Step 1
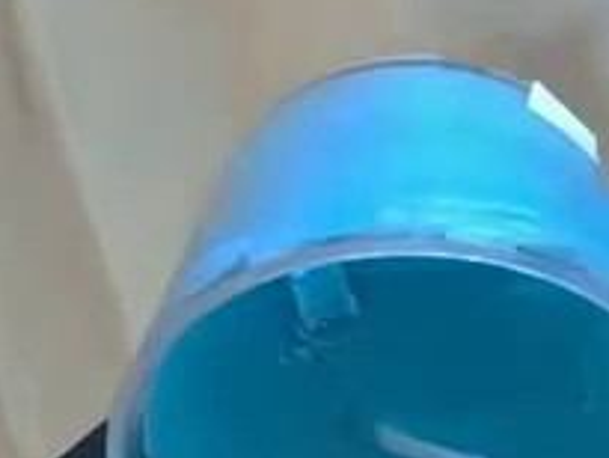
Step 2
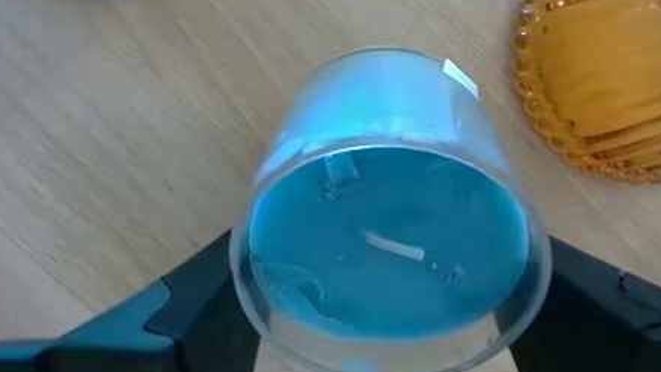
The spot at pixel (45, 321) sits 26.9cm from the camera.
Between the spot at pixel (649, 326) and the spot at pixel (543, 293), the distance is 1.7cm.
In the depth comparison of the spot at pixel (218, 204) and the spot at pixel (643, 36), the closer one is the spot at pixel (643, 36).
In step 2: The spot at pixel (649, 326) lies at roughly 6.1cm from the camera.
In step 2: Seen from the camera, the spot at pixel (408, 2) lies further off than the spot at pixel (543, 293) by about 4.2cm.
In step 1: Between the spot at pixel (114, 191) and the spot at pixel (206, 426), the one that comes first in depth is the spot at pixel (206, 426).
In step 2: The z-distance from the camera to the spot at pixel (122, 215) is 12.2cm.
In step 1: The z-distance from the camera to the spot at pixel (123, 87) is 24.3cm.
